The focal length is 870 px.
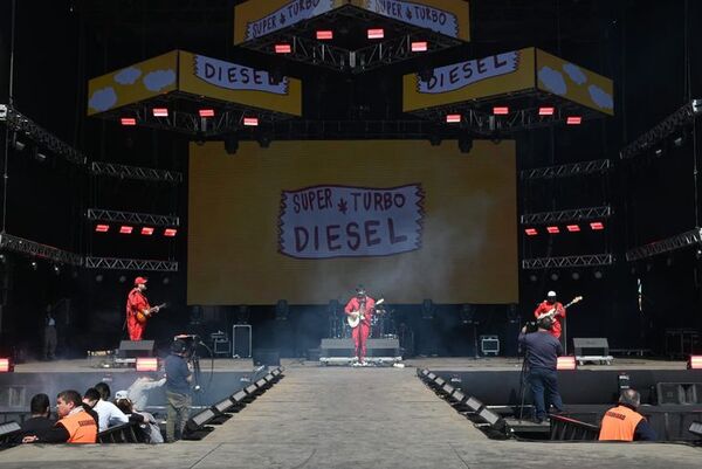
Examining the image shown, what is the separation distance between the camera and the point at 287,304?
2573 cm

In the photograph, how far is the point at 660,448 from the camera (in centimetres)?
700

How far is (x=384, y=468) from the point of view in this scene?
20.8 feet

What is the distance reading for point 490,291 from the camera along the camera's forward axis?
84.4ft

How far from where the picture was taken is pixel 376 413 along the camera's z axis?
10.3 meters

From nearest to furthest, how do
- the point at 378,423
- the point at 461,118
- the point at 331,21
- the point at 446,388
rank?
the point at 378,423 < the point at 446,388 < the point at 331,21 < the point at 461,118

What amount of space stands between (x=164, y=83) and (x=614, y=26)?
1340 centimetres

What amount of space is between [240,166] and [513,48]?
29.9 feet

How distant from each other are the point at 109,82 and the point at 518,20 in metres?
11.9

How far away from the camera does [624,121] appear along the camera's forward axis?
82.8ft

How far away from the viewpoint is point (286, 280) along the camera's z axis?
1023 inches

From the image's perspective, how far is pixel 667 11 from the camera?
22125 mm

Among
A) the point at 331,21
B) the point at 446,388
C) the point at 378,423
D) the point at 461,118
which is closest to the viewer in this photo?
the point at 378,423

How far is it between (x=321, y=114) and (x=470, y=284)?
7065 mm

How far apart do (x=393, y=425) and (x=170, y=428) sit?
11.6ft

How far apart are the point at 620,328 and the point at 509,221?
4.49 metres

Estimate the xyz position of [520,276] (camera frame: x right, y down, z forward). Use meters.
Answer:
(5.26, 1.31, 27.00)

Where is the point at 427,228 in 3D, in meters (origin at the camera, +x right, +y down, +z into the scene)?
(2.31, -0.18, 26.09)

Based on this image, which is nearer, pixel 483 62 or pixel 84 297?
pixel 483 62

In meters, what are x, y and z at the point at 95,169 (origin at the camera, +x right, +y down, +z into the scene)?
(-7.35, -1.88, 24.92)

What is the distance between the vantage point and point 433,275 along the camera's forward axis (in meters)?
25.8

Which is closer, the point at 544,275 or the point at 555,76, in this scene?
the point at 555,76

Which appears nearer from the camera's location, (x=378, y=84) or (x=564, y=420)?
(x=564, y=420)
